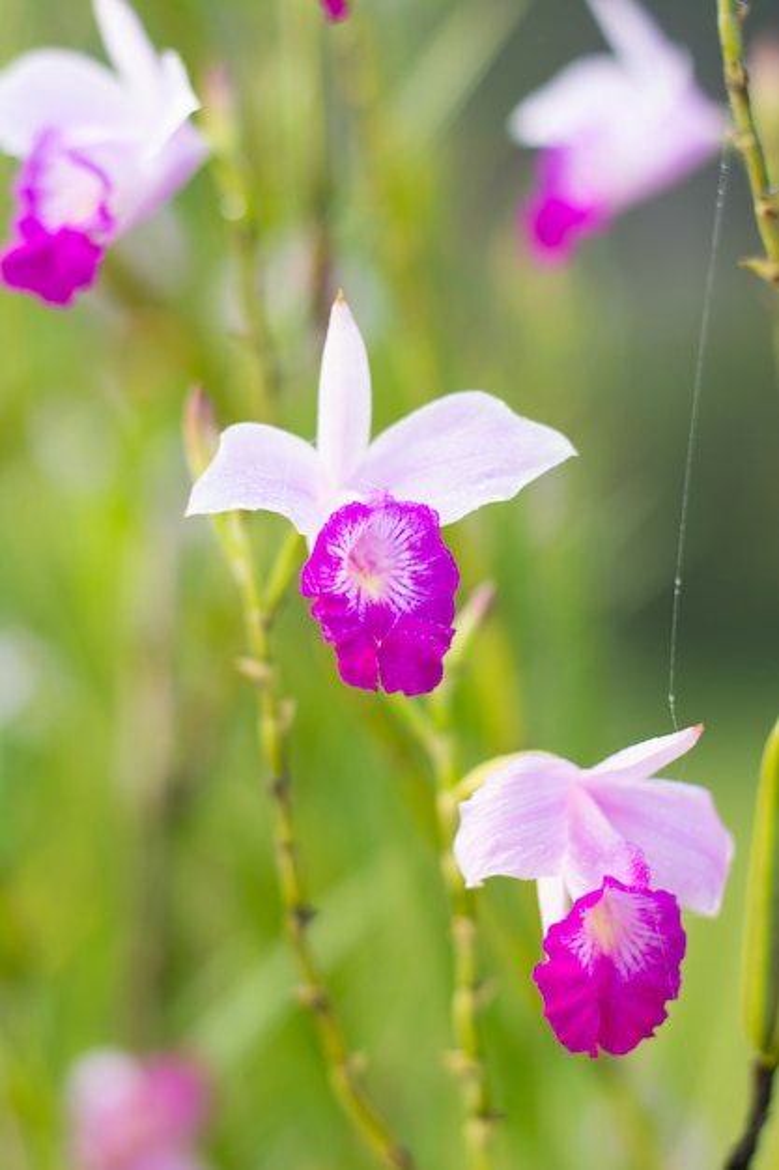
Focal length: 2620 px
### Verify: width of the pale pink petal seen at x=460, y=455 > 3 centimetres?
No.

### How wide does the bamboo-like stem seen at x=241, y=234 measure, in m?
Something like 0.005 metres.

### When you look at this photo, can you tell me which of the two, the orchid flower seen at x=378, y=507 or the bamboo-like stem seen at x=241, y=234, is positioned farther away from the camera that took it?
Farther: the bamboo-like stem

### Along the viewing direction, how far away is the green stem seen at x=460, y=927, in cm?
I'd say 45.0 centimetres.

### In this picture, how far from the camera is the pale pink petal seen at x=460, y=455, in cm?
42.5 centimetres or so.

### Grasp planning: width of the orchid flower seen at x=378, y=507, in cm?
Roughly 6.3 centimetres.

